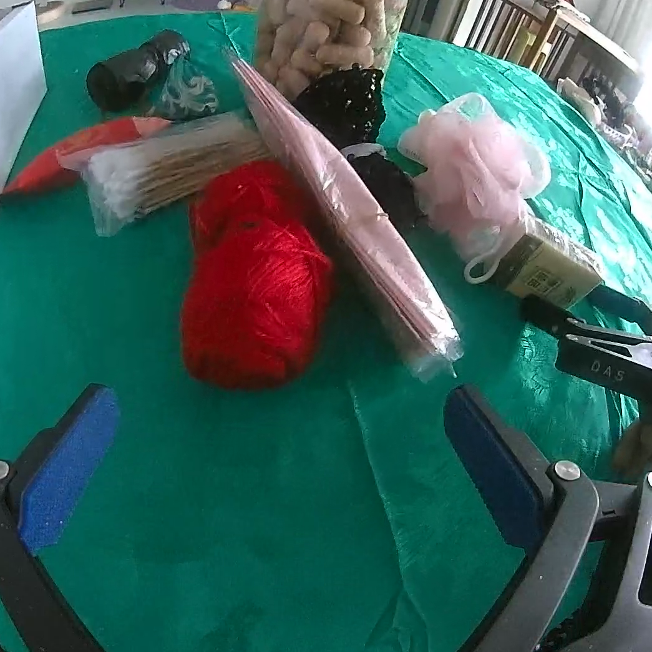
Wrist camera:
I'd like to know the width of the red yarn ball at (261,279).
60 mm
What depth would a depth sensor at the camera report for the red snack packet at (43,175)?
213 mm
